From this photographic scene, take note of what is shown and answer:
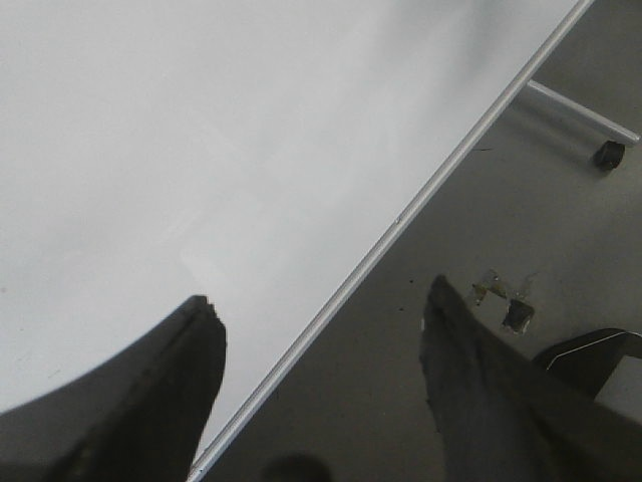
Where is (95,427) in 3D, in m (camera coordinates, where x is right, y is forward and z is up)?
(-0.031, 0.068, -0.028)

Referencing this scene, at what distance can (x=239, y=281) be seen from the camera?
390mm

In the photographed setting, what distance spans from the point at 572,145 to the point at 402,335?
61.6 centimetres

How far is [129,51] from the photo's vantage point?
29.5 cm

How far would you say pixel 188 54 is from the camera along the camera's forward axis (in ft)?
1.034

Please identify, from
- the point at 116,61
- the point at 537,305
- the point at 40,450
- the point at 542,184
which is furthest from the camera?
the point at 542,184

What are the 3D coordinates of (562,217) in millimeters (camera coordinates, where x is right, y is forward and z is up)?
(549, 1132, 3)

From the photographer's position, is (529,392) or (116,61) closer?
(529,392)

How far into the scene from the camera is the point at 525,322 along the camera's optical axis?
3.478 feet

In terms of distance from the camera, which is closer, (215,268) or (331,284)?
(215,268)

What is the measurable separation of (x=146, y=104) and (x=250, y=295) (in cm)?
16.9

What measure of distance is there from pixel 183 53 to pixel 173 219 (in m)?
0.110

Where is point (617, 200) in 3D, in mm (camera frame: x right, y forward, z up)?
(670, 1125, 42)

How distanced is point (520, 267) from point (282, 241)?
0.853 meters

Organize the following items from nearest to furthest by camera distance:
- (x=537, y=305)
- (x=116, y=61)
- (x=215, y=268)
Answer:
1. (x=116, y=61)
2. (x=215, y=268)
3. (x=537, y=305)

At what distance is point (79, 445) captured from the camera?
63 millimetres

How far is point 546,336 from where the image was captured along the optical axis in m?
1.042

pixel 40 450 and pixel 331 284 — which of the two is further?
pixel 331 284

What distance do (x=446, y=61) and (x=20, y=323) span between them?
15.27 inches

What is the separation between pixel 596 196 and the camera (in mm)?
1137

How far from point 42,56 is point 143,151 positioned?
0.246 feet

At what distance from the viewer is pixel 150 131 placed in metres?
0.316

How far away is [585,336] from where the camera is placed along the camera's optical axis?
1001 mm
